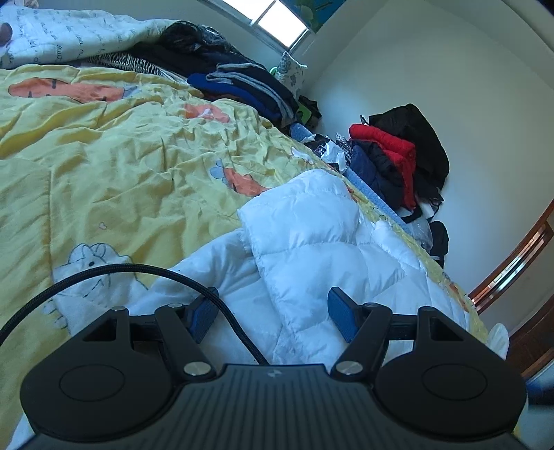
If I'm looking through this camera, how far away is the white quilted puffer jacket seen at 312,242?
0.184 metres
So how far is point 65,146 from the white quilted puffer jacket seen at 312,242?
0.220 metres
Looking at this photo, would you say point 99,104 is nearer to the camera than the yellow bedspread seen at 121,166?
No
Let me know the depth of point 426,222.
1.712 metres
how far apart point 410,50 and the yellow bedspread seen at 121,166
2.859 metres
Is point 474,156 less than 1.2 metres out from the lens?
No
